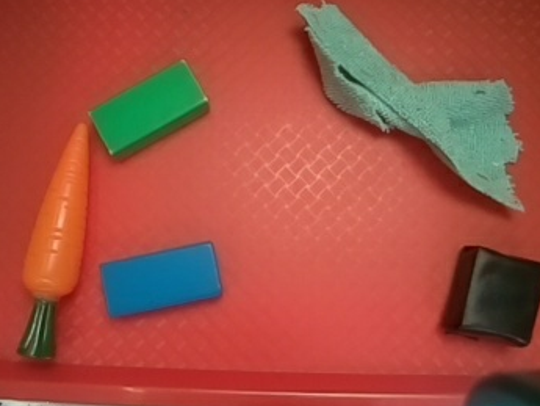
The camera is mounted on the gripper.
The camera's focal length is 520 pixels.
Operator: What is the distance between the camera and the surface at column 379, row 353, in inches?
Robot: The camera is 10.3 in from the surface at column 379, row 353.
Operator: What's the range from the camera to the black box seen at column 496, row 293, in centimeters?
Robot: That's 25.6 cm.
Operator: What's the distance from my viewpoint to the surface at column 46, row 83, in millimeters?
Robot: Around 291 mm.
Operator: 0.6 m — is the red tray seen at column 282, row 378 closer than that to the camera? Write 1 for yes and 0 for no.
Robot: 1
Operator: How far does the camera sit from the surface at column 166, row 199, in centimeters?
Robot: 27.7 cm, roughly.
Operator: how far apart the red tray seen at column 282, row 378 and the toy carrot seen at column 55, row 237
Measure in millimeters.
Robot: About 135 mm, straight-line.
